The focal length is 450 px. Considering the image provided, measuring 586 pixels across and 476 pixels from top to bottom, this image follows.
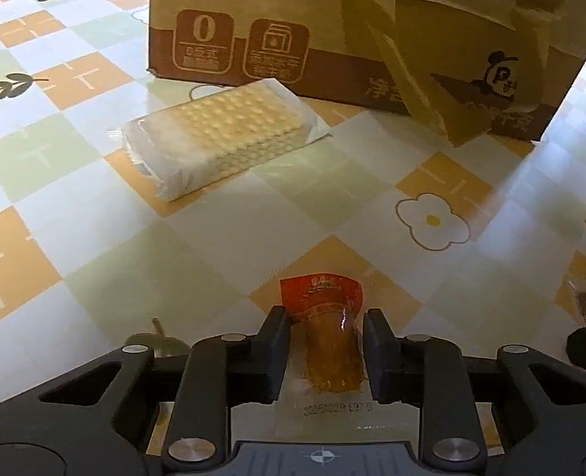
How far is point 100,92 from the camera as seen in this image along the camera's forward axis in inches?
9.92

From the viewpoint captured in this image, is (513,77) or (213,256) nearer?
(213,256)

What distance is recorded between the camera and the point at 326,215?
0.723 feet

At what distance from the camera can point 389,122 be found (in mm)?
282

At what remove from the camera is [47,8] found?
1.046ft

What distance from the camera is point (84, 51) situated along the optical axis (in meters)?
0.279

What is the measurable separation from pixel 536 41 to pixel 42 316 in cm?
29.4

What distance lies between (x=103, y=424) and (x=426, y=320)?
15.4cm

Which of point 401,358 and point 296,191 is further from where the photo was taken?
point 296,191

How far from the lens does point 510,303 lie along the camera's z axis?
20.4cm

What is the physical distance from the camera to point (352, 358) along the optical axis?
147mm

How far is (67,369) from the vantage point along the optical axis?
148 millimetres

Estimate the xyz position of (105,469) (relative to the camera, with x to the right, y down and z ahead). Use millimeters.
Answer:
(-28, 34, 56)

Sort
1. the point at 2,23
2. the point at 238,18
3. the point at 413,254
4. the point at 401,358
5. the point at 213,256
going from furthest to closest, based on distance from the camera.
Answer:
1. the point at 2,23
2. the point at 238,18
3. the point at 413,254
4. the point at 213,256
5. the point at 401,358

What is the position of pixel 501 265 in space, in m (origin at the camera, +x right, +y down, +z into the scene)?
(0.110, 0.016, 0.219)

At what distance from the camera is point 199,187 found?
21.2 centimetres

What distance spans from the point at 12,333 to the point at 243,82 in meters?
0.198

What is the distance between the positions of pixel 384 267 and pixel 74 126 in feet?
0.608

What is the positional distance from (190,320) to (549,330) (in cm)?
17.1

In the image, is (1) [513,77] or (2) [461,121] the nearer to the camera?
(2) [461,121]

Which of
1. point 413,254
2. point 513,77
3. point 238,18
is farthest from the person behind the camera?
point 513,77

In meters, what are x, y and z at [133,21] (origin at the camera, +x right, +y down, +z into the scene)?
(-0.133, -0.173, 0.318)

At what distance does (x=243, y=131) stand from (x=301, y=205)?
48mm
